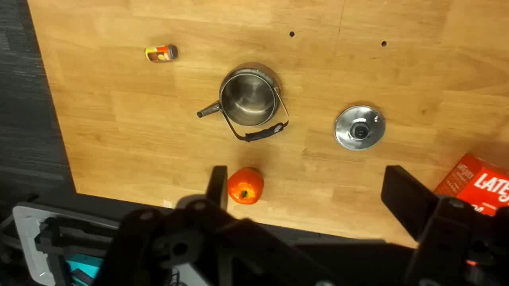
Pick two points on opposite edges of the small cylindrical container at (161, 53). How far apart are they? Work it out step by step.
Physical size ~ 6.1 cm
Edge pixels: (145, 55), (177, 51)
Size in pixels = sqrt((177 - 145)**2 + (55 - 51)**2) = 32 px
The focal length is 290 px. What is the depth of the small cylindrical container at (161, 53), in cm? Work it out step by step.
Depth = focal length * physical size / size in pixels = 290 * 6.1 / 32 = 55.3 cm
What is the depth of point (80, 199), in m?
1.34
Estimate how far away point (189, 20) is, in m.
0.54
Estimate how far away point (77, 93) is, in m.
0.65
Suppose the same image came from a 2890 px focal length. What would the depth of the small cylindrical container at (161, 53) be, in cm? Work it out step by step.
Depth = focal length * physical size / size in pixels = 2890 * 6.1 / 32 = 550.9 cm
